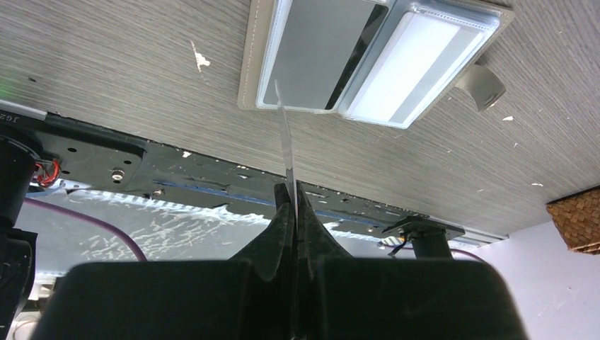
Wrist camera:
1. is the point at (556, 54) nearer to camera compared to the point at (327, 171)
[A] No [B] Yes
B
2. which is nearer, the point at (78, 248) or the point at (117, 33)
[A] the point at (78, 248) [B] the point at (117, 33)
B
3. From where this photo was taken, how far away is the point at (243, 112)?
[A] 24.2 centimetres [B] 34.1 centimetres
A
